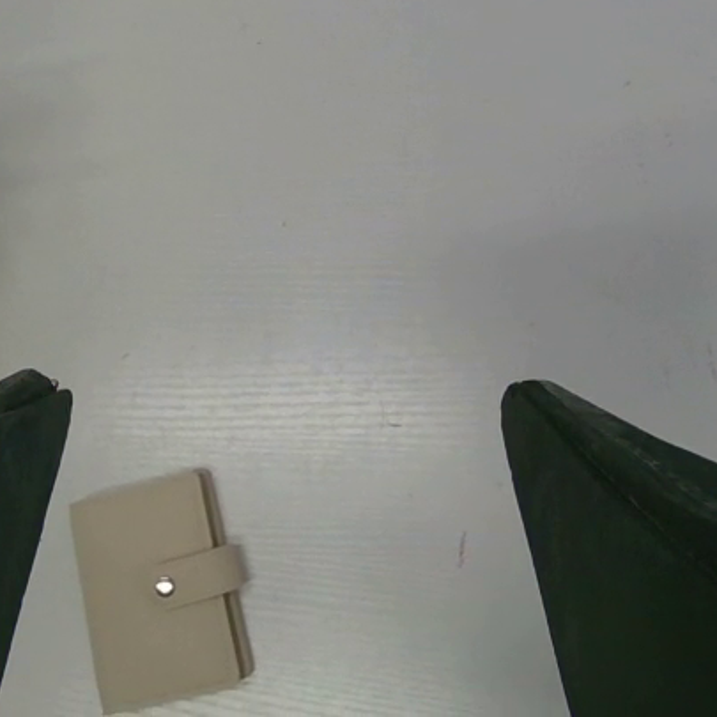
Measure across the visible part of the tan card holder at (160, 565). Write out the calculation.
True span ~ 8.7 cm
Edge pixels: (85, 605), (245, 574)
Span in pixels = sqrt((245 - 85)**2 + (605 - 574)**2) = 163 px
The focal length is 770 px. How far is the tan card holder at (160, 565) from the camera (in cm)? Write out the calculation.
Distance = focal length * true span / span in pixels = 770 * 8.7 / 163 = 41.1 cm
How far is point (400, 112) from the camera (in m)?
0.430
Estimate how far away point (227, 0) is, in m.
0.477
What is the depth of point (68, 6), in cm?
50.7
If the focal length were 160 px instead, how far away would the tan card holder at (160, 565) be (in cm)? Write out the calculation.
Distance = focal length * true span / span in pixels = 160 * 8.7 / 163 = 8.5 cm
